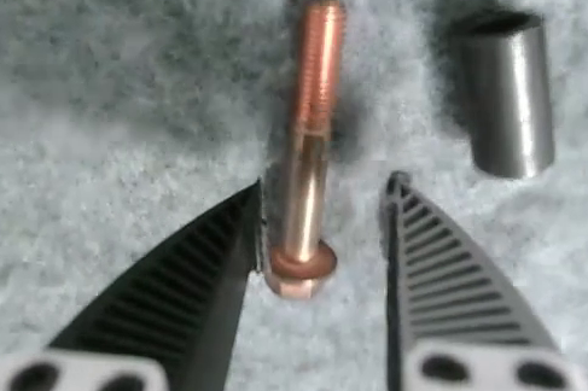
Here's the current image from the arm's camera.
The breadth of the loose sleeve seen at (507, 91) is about 1.7 centimeters.
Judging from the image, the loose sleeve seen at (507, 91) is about 3.6 centimeters long.
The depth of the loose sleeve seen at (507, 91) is 11.2 centimeters.
